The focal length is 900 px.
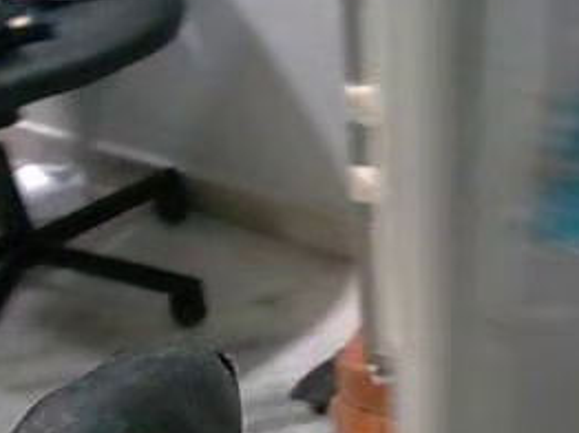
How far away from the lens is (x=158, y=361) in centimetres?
9.1

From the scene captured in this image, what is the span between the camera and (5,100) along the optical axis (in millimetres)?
1098

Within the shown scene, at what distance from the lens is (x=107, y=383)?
0.271ft

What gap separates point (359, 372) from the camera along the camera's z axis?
0.97 metres
